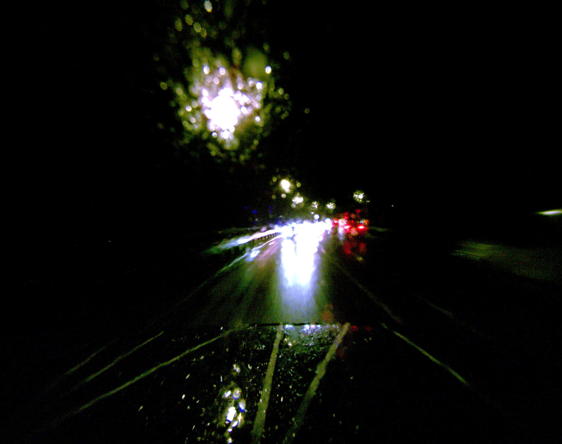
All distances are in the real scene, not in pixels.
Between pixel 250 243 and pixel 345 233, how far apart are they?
26.4 ft

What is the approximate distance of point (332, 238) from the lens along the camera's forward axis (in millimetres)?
18534

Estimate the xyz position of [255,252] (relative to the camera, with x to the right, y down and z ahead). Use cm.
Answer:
(-149, 158, 1098)

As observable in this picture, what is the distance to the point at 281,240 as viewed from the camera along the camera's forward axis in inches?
722

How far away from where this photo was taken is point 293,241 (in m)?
16.2

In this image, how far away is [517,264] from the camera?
3429mm

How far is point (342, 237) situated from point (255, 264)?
12.7 metres

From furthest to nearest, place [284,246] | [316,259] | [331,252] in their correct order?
[284,246] > [331,252] > [316,259]

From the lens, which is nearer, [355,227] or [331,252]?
[331,252]

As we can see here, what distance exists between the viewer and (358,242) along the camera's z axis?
624 inches

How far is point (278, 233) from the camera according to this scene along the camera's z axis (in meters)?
25.4

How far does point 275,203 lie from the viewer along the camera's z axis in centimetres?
3742

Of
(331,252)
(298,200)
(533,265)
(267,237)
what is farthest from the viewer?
(298,200)

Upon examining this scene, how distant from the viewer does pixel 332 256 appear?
8.92 metres

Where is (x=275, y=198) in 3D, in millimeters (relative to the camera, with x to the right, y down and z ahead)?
(-1306, -4788, 37424)

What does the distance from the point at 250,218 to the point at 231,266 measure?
2932cm

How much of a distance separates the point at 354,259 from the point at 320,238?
1066cm

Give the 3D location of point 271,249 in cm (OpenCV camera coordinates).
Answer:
(-64, 156, 1209)

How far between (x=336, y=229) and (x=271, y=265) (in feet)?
86.2

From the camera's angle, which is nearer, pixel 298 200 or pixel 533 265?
pixel 533 265

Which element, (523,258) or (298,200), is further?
(298,200)

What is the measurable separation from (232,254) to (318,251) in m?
4.43

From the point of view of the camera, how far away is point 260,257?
9.39 metres
